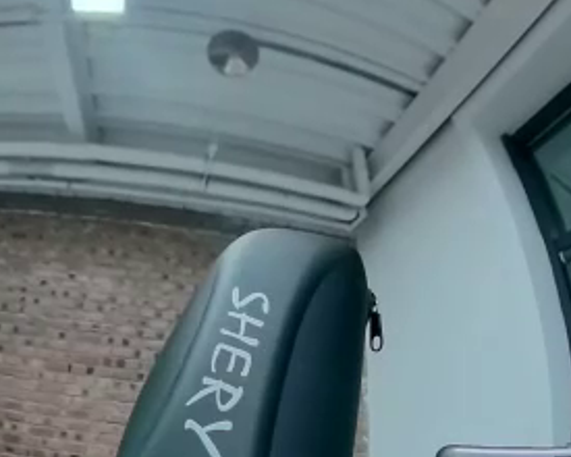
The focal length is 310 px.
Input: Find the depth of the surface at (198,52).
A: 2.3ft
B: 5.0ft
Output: B
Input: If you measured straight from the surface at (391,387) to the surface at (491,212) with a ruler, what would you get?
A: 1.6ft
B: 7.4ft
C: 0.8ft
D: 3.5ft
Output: D
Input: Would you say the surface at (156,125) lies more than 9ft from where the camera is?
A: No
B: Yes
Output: A
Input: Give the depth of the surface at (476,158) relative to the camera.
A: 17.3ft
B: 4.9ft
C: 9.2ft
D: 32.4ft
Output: B
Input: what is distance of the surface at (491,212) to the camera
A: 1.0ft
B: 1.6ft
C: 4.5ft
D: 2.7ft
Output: C
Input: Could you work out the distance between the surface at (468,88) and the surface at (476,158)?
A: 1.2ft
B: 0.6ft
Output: A
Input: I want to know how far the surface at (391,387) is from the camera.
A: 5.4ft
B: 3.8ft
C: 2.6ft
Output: A
